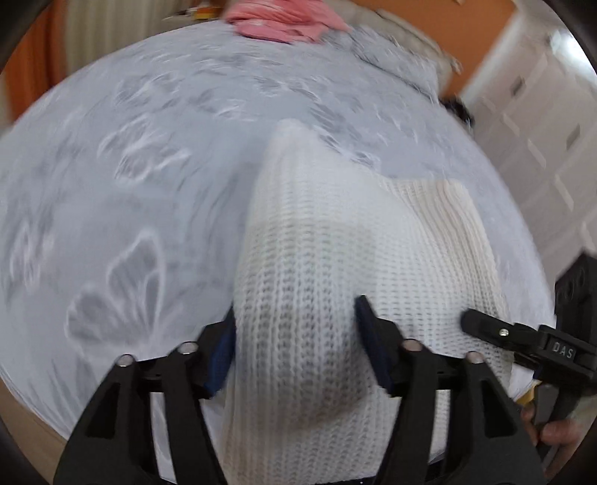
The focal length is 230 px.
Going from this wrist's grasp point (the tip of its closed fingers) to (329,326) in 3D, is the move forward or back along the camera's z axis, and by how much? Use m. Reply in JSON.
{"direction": "back", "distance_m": 0.025}

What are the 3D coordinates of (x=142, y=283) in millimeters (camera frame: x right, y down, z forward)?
(-110, 28, 137)

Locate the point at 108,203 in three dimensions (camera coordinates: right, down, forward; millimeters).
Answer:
(-168, -36, 153)

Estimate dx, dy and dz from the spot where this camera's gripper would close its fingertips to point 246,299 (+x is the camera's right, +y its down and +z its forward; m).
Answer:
(-0.025, -0.007, -0.018)

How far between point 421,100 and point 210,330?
4.145 feet

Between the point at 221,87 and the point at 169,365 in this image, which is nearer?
the point at 169,365

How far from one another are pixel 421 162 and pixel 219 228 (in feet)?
1.308

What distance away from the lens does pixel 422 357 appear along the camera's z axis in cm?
6.7

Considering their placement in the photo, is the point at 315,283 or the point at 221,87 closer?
the point at 315,283

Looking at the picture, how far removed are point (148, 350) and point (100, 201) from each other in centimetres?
13.9

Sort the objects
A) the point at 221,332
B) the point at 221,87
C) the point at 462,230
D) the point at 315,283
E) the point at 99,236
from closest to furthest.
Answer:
the point at 221,332 < the point at 315,283 < the point at 99,236 < the point at 462,230 < the point at 221,87

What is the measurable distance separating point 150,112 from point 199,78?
0.463 ft

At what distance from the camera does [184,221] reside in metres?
0.171

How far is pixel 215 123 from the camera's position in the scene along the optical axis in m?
0.245

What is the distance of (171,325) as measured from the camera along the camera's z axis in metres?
0.131

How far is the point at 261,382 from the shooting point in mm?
93

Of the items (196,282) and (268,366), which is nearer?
(268,366)

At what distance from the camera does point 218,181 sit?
0.663 feet

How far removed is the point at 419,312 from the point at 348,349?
6.1cm

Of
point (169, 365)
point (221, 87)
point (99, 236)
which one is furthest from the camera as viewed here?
point (221, 87)

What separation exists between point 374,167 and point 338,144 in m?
0.060

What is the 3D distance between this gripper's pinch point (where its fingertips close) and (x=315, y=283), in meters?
0.023

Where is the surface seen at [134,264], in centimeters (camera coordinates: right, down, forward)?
(-12.1, 1.6, 14.0)

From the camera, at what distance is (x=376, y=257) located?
0.142 m

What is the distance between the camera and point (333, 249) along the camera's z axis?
0.129 metres

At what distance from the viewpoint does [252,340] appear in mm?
101

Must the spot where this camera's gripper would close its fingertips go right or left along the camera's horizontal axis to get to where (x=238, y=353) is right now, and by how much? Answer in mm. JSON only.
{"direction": "left", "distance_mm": 28}
